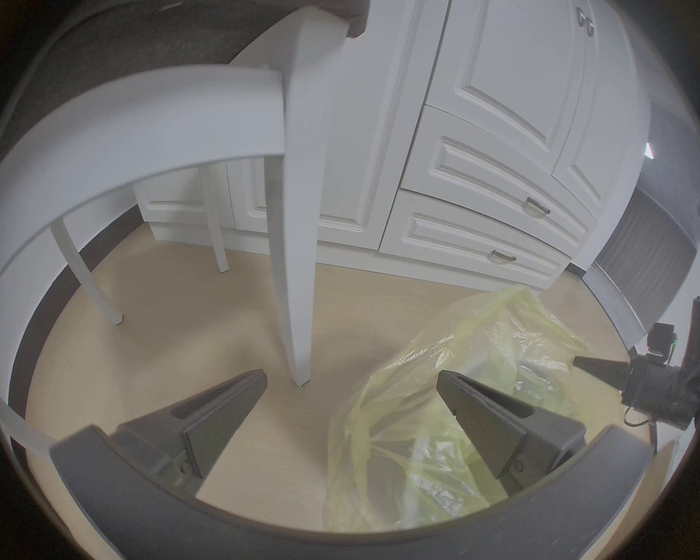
**How far is it from pixel column 280, row 240 over to pixel column 507, row 225 (millimeters)? Leave out the unit.**
587

**how much deeper in the frame is pixel column 401, row 267 than pixel column 280, row 240
Measure in millimeters. Leave out the unit.**
446

**How much distance separates the camera from pixel column 405, row 135 (millimeters)? Leave out the unit.**
310

**How much distance lies between pixel column 405, row 135 and pixel column 247, row 427, point to point (millimeters)? Leave out the unit.**
597

**the depth at pixel column 247, row 427 (millimeters)? Leave out the unit.**
234

**How far away does pixel column 512, row 268 sit from the point where this was shot (millimeters)? Leave out the unit.**
526

**What's the depth of pixel column 507, row 225 in this frame (millimeters)? Leave out the unit.**
419

**How far does pixel column 298, row 447 sit from pixel column 401, row 267 (millimeters)? Leave out the unit.**
501

